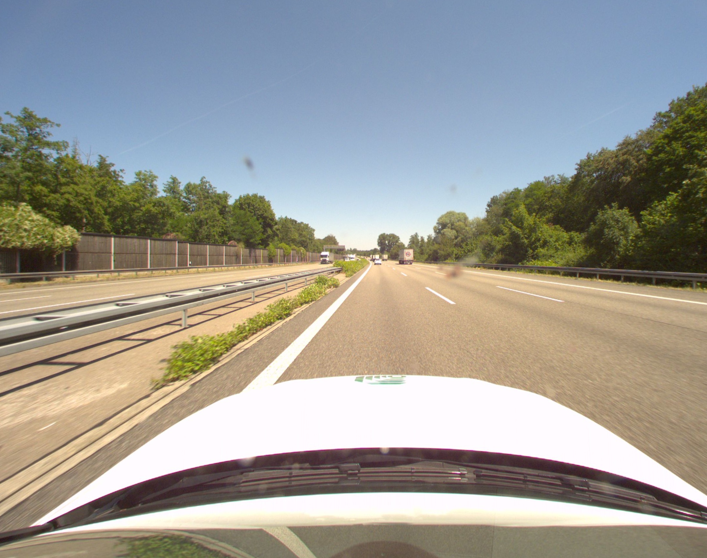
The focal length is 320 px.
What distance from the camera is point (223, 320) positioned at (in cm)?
827

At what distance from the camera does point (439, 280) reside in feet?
68.4

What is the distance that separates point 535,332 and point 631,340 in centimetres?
151

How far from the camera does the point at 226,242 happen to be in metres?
58.8

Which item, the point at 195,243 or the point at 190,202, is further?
the point at 190,202

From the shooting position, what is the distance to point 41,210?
26536 mm

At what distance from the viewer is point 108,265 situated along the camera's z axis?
30190mm

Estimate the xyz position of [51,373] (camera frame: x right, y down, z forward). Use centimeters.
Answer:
(-408, 124, 473)

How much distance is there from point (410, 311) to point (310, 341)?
3.90 metres

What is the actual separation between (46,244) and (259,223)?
47.3 metres

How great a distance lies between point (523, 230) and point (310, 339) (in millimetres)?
36399

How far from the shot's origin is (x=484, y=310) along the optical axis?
8.81 m

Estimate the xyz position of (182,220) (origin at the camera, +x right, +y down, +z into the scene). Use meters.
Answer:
(-24.22, -8.45, 46.65)

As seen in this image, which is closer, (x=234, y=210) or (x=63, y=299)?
(x=63, y=299)

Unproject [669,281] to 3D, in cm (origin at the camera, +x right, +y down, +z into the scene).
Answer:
(1765, 18, 1640)

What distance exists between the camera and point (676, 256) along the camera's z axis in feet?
53.0

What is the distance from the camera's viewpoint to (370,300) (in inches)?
461

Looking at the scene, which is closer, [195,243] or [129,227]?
[129,227]

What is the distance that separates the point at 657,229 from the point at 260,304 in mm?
22903

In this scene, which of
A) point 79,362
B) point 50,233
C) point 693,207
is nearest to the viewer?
point 79,362

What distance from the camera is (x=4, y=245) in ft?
69.8

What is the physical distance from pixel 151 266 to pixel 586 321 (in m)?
38.4

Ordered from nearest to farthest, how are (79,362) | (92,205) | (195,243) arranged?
(79,362), (92,205), (195,243)
